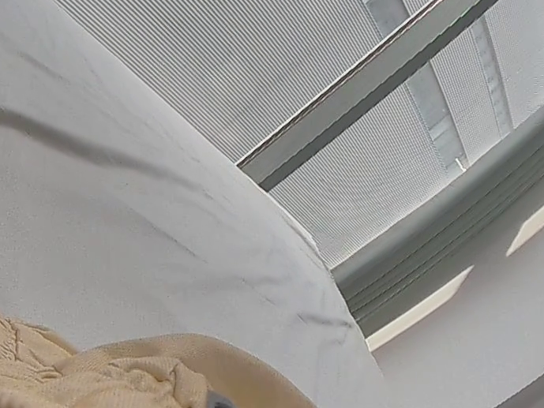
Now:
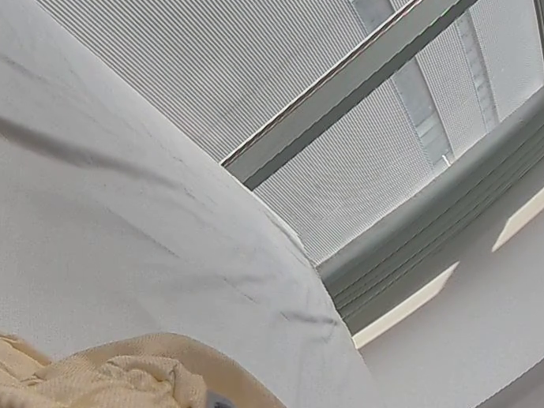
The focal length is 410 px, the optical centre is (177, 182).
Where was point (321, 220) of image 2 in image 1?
[334, 224]
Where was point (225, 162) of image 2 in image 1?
[240, 163]
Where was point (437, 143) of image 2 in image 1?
[451, 147]
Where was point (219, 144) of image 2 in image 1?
[233, 146]
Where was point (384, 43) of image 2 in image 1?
[399, 47]
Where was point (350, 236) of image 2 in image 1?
[365, 239]
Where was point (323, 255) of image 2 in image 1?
[336, 259]
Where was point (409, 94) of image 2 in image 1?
[423, 97]
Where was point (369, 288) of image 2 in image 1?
[381, 292]
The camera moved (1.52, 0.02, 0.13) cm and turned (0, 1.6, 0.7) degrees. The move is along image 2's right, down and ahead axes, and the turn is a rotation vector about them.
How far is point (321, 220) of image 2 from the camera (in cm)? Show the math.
In image 1: (334, 224)
Lens distortion: too large to triangulate
Depth: about 176.5 cm
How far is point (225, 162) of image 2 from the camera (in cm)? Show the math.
In image 1: (240, 163)
Lens distortion: small
Without the rotation = (240, 163) rotated by (0, -1.6, -0.7) degrees = (228, 162)
Parallax in x = 228 - 225 = 3 px, too small to triangulate
Depth: about 161.6 cm
